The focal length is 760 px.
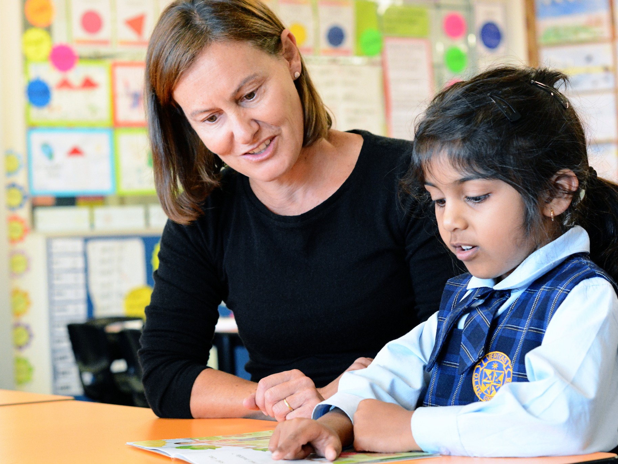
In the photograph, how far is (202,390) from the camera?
4.27ft

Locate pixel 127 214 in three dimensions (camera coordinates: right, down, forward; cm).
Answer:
(-84, -8, 352)

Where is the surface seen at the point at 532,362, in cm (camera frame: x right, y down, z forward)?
(24, 14, 82)

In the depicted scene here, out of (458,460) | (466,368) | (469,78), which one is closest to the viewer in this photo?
(458,460)

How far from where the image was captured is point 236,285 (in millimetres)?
1473

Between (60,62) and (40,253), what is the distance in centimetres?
85

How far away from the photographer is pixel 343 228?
1.43 m

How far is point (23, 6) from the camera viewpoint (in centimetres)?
336

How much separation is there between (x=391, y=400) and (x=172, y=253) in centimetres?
63

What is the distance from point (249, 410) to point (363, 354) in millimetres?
260

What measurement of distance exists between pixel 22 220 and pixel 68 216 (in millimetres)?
192

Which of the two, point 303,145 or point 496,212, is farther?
point 303,145

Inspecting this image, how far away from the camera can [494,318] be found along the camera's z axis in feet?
3.24

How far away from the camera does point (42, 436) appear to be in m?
1.09

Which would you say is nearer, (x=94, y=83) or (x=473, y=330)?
(x=473, y=330)

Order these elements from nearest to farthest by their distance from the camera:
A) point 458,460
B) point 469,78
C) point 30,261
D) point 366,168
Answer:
point 458,460 → point 469,78 → point 366,168 → point 30,261

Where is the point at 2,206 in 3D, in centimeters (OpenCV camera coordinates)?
(-133, -11, 332)

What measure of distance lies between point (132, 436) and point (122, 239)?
2532 millimetres

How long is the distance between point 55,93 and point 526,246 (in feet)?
9.36

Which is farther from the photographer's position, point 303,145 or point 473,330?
point 303,145

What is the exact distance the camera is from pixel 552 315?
2.97 feet

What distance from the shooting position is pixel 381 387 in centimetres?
103

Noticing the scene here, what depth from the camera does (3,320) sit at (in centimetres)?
331
